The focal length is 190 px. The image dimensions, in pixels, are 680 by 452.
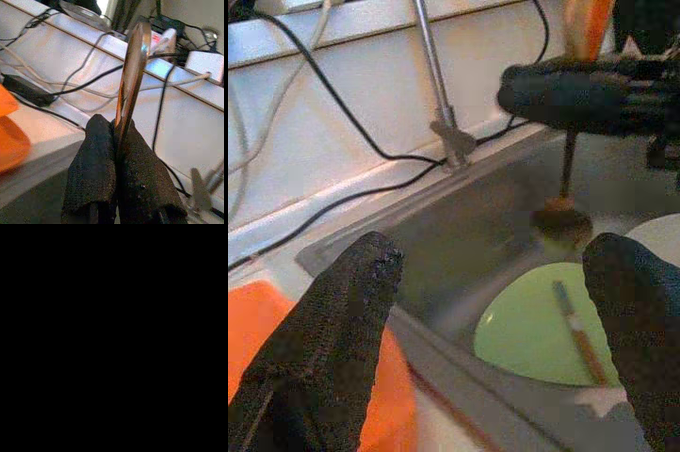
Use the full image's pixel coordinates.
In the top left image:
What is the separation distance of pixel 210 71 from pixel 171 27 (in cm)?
16.3

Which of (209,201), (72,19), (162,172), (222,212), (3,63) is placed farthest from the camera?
(3,63)

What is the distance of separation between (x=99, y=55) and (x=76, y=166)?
1.450ft

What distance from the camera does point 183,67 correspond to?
0.41 metres

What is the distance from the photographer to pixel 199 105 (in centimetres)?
42.0

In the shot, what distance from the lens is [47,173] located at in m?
0.26

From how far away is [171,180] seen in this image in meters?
0.06

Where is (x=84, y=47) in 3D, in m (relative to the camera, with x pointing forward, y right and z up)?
(0.485, -0.074, 0.170)

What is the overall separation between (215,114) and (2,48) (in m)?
0.60

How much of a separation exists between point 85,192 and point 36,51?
0.56m

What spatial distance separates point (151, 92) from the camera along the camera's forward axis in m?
0.44

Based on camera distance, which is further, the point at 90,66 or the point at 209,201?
the point at 90,66

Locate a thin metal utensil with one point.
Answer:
[132, 70]

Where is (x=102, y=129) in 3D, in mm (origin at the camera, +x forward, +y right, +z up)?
(77, -4, -7)

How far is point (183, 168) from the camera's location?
0.44 meters

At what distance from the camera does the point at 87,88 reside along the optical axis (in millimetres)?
440

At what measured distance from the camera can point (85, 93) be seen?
0.48 meters

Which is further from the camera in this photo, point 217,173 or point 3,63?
point 3,63
